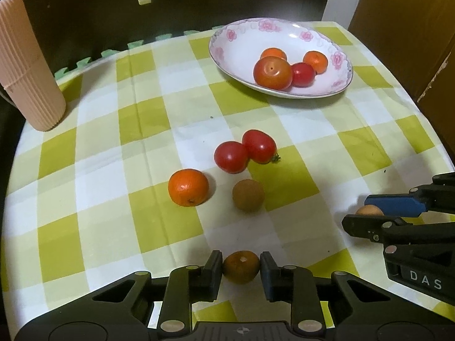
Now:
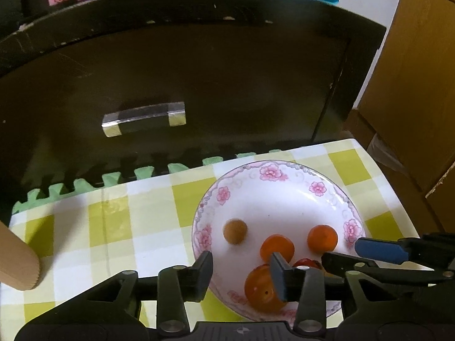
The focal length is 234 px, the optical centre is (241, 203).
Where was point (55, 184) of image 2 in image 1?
[82, 59]
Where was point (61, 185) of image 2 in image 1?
[88, 58]
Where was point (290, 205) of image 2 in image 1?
[285, 46]
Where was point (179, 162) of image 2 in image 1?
[193, 29]
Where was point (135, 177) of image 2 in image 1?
[156, 40]
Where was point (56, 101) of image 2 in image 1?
out of view
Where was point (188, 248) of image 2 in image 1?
[203, 69]
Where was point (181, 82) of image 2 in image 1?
out of view
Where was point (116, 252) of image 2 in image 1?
[141, 79]
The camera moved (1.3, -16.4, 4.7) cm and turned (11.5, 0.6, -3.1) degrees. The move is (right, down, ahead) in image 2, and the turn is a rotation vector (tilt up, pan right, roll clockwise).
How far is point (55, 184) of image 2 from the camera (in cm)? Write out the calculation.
Same point in image 1: (82, 59)
Lens distortion: too large to triangulate
Depth by eye ≈ 25.0 cm
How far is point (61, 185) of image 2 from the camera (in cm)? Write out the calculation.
Same point in image 1: (88, 58)
Lens distortion: too large to triangulate
Depth by eye ≈ 25.2 cm
